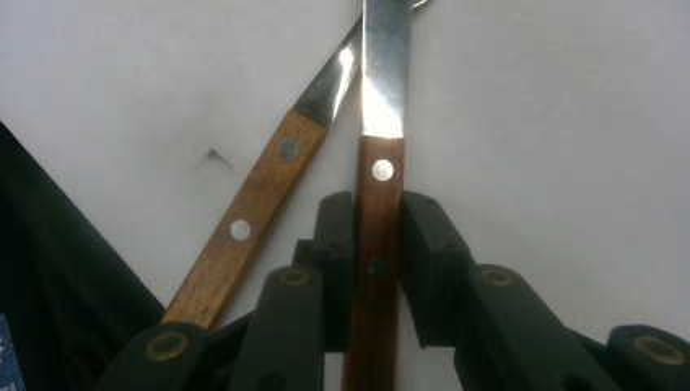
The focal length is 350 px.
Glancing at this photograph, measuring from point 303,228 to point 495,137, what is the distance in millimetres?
68

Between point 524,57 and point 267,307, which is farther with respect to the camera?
point 524,57

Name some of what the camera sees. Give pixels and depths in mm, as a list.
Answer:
- brown wooden handle [375,245]: 89 mm
- wooden-handled utensil [383,123]: 90 mm

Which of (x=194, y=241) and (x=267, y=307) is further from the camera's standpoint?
(x=194, y=241)

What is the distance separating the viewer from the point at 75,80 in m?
0.12

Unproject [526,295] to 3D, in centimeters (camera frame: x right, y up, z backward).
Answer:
(3.3, -1.8, -6.3)

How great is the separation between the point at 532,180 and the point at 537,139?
0.042 feet

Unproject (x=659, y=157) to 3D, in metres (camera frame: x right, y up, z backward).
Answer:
(0.098, 0.012, -0.109)

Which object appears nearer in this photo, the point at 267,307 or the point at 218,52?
the point at 267,307

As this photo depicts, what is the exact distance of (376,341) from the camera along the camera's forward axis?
88 millimetres

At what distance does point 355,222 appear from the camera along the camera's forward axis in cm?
9.2

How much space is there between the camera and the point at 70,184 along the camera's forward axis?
0.12m

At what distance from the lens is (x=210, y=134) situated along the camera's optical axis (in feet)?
0.38

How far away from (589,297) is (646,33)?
8.4 cm

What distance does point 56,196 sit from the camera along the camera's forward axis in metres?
0.12

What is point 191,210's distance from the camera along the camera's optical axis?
11.6cm

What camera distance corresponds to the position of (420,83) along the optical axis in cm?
11.2

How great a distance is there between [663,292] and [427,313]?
0.292 ft
